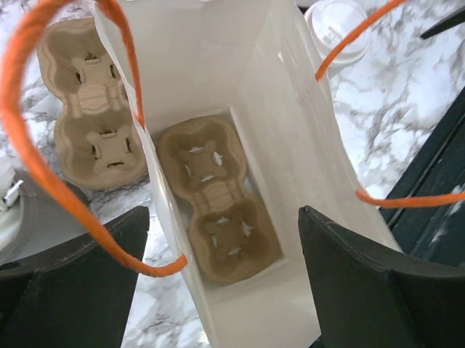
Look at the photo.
[INFO] axial distance tip to the brown pulp cup carrier at pixel x=233, y=238: 10 cm.
[INFO] axial distance tip to the white lid at pixel x=333, y=18: 29 cm.
[INFO] the white lid at pixel x=333, y=18 offset from gripper (L/R): 13 cm right.
